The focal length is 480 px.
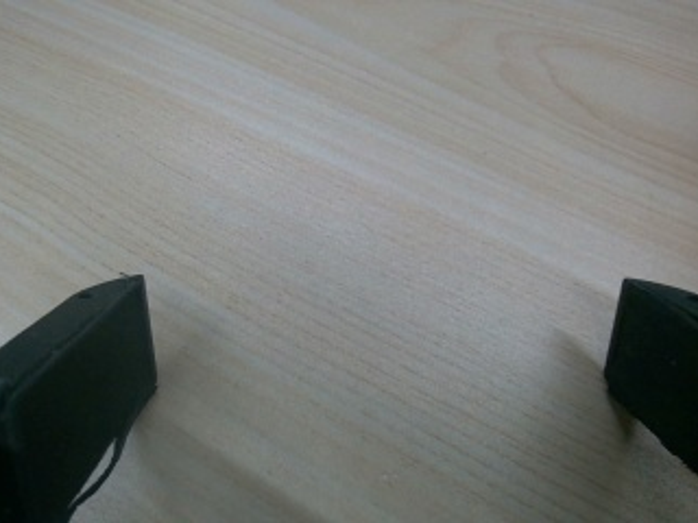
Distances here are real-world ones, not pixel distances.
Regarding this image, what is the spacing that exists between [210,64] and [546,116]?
0.098 metres

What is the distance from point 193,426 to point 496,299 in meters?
0.070

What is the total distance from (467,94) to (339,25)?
0.155ft

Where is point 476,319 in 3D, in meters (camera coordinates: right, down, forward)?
(0.028, 0.013, 0.105)

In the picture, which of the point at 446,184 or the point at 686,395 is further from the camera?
the point at 446,184

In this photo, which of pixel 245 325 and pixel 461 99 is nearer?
pixel 245 325

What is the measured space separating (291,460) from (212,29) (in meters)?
0.128

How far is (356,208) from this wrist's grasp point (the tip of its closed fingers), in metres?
0.021

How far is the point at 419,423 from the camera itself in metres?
0.095

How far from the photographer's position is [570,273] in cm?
11.1

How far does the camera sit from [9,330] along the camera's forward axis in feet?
0.333

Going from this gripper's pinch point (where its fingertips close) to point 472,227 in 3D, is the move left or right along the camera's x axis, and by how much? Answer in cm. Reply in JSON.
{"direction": "right", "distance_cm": 2.4}

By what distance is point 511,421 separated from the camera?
0.312ft

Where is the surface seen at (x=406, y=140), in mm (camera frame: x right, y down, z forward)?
(15, -32, 127)

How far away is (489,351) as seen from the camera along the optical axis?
0.102 m

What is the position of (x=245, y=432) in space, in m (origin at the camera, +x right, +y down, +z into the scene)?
(-0.020, 0.034, 0.093)

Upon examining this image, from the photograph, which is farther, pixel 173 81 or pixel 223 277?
pixel 173 81

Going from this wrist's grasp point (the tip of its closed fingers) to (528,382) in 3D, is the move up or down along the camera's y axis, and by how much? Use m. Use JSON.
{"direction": "down", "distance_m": 0.019}

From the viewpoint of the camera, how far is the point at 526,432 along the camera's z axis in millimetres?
94

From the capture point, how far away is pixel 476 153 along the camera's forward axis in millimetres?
126

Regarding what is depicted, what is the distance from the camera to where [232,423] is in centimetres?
9.4

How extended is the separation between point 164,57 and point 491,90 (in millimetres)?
97

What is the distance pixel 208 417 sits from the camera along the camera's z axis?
9.4cm

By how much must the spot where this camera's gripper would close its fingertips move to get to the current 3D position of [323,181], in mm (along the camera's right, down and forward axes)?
(-12, -27, 8)

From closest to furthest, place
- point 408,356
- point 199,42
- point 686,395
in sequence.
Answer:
point 686,395 → point 408,356 → point 199,42

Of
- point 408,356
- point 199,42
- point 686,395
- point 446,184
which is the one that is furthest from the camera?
point 199,42
